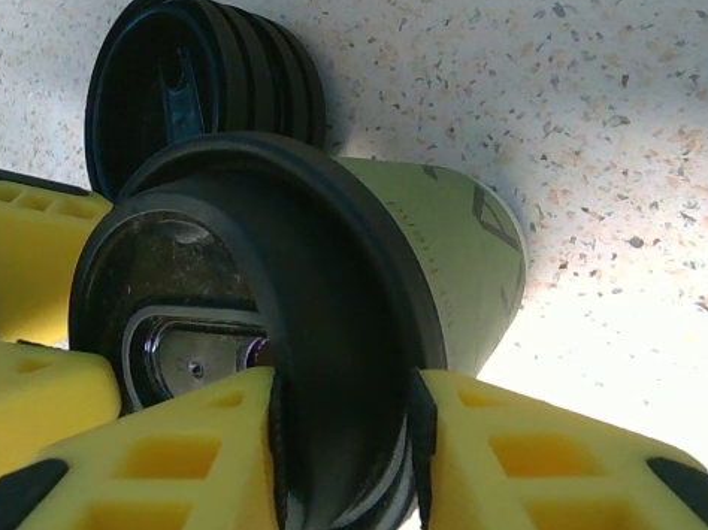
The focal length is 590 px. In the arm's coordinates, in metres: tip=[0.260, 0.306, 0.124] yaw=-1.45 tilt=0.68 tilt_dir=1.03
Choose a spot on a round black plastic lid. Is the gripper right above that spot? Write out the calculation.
Round black plastic lid: pixel (314, 250)
Spot straight below the gripper: (352, 397)
Gap right in the image ≈ -0.006 m
Gap up in the image ≈ 0.024 m
Image right, in the arm's axes = (cos(yaw), sin(yaw)) = (cos(-1.45), sin(-1.45)) = (0.121, -0.993)
Image up, in the arm's axes = (-sin(yaw), cos(yaw)) = (0.993, 0.121)
Move = gap right * image right + gap up * image up = -0.006 * (0.121, -0.993) + 0.024 * (0.993, 0.121) = (0.023, 0.009) m
New position = tip + move = (0.260, 0.306) + (0.023, 0.009) = (0.283, 0.315) m
Length of the move = sqrt(0.023^2 + 0.009^2) = 0.025 m
Lined up (within 0.02 m)? 0.025 >= 0.02, so no
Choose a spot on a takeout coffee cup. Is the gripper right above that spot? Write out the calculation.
Takeout coffee cup: pixel (454, 250)
Spot straight below the gripper: (352, 397)
Gap right in the image ≈ 0.001 m
Gap up in the image ≈ 0.018 m
Image right, in the arm's axes = (cos(yaw), sin(yaw)) = (cos(-1.45), sin(-1.45)) = (0.121, -0.993)
Image up, in the arm's axes = (-sin(yaw), cos(yaw)) = (0.993, 0.121)
Move = gap right * image right + gap up * image up = 0.001 * (0.121, -0.993) + 0.018 * (0.993, 0.121) = (0.018, 0.001) m
New position = tip + move = (0.260, 0.306) + (0.018, 0.001) = (0.278, 0.307) m
Length of the move = sqrt(0.018^2 + 0.001^2) = 0.018 m
Lined up (within 0.02 m)? 0.018 < 0.02, so yes
